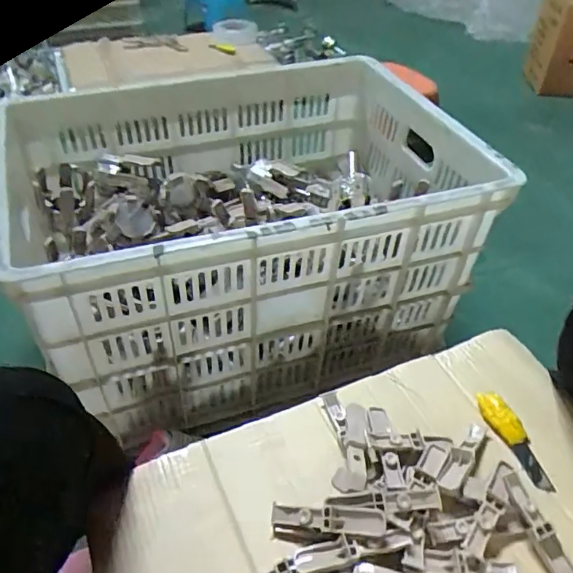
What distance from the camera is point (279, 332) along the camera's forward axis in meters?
0.759

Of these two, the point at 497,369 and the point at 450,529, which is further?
the point at 497,369

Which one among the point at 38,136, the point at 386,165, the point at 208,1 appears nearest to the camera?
the point at 38,136

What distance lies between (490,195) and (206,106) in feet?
1.715

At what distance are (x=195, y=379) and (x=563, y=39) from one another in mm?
1864

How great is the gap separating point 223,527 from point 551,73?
215.1 centimetres

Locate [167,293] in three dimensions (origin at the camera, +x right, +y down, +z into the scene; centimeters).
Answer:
(-14.4, 0.8, 61.9)

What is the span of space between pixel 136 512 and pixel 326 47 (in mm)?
1975

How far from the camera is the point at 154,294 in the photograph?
61.2 cm

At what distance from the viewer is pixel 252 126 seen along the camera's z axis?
39.71 inches

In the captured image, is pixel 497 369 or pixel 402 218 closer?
pixel 497 369

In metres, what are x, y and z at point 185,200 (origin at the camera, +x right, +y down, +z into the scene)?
(-0.177, -0.150, 0.902)

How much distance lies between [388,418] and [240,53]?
997 millimetres

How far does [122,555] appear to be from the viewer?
0.436m

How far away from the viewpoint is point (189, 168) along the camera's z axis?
987 mm

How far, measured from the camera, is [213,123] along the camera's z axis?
974mm

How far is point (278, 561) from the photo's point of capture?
0.434 metres

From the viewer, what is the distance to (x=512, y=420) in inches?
21.31

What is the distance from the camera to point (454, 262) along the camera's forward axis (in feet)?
2.542

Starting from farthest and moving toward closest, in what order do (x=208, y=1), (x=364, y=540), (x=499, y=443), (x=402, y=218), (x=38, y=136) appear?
(x=208, y=1) → (x=38, y=136) → (x=402, y=218) → (x=499, y=443) → (x=364, y=540)

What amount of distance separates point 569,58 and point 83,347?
2.025 metres

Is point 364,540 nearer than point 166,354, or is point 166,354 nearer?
point 364,540

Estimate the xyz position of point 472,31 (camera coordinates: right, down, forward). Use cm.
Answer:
(76.4, -104.9, 214.6)
